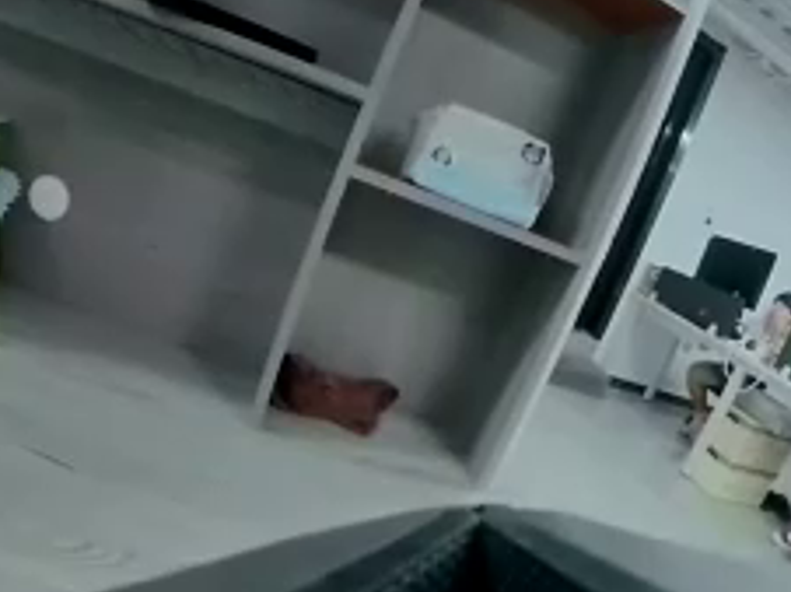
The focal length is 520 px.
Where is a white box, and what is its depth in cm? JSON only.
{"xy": [484, 166], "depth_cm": 50.1}
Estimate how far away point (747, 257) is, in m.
3.11
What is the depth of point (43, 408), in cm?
35.5
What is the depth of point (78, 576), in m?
0.24
